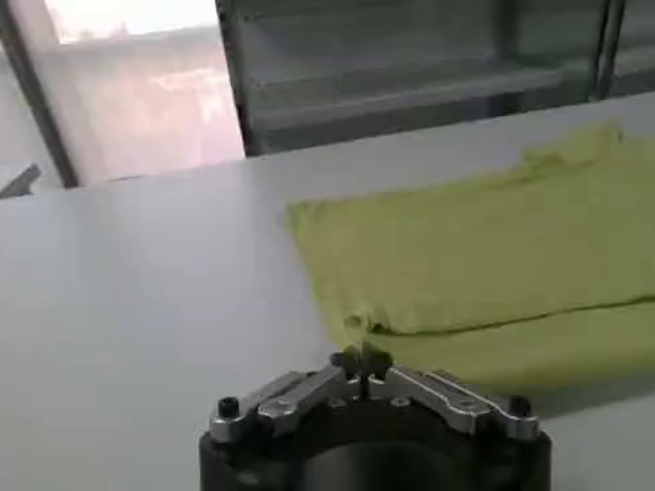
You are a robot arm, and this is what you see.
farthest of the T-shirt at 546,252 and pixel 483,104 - Pixel 483,104
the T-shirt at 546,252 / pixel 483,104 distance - 1391 mm
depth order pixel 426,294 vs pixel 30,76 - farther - Pixel 30,76
